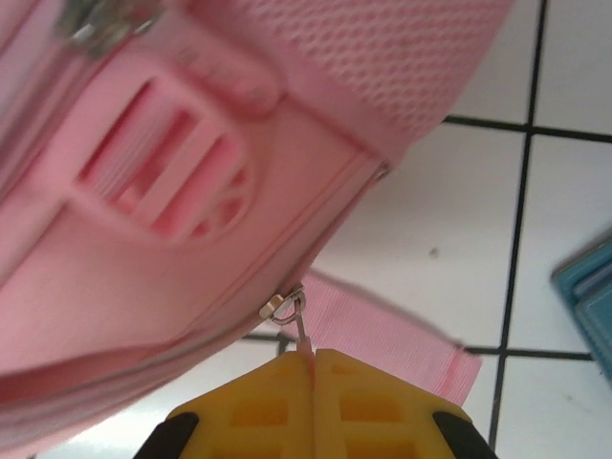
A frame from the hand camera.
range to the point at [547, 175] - 0.167 meters.
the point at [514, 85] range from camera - 0.163 meters.
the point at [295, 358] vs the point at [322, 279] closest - The point at [295, 358].
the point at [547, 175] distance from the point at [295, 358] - 0.147 meters.
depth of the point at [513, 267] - 0.168 meters.
